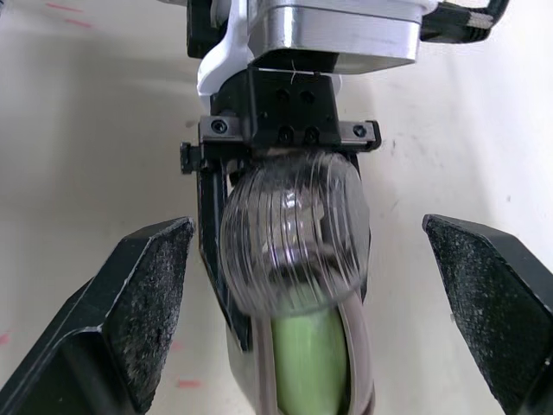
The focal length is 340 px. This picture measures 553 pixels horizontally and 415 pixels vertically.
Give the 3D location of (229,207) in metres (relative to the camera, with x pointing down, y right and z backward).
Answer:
(0.000, -0.016, -0.112)

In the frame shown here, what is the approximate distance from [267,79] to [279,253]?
60mm

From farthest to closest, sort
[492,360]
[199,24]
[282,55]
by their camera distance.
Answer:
[199,24] → [282,55] → [492,360]

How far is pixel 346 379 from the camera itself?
102 millimetres

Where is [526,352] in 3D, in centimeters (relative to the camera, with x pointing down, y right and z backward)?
(2.7, 4.6, -6.2)

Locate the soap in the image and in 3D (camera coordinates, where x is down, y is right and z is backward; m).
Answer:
[308,358], at (0.044, 0.009, -0.098)

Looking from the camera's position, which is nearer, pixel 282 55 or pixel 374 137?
pixel 282 55

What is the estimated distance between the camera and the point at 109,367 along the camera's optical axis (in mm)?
59

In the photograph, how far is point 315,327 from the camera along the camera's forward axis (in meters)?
0.100

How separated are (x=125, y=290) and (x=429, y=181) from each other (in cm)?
22.9

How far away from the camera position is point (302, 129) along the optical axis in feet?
0.383

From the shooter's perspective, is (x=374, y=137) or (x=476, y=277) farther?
(x=374, y=137)

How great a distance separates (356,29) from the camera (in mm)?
88

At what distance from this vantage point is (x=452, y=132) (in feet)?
0.852

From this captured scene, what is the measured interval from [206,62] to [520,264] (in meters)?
0.118

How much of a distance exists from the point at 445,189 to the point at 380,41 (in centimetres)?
18.3

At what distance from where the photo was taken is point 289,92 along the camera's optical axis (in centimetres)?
11.7

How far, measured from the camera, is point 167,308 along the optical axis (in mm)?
80
